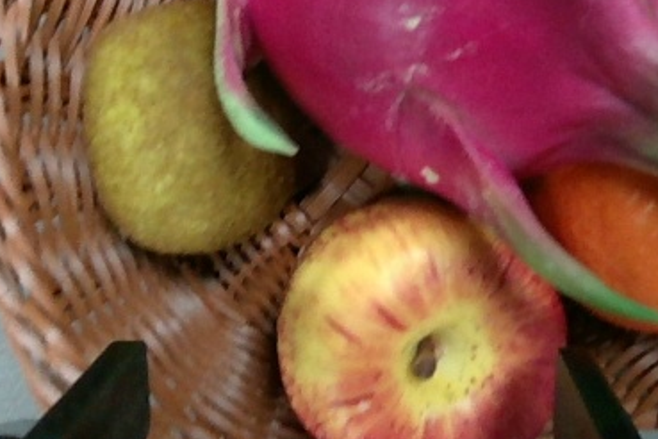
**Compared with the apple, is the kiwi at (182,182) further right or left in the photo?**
left

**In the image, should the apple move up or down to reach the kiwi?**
up

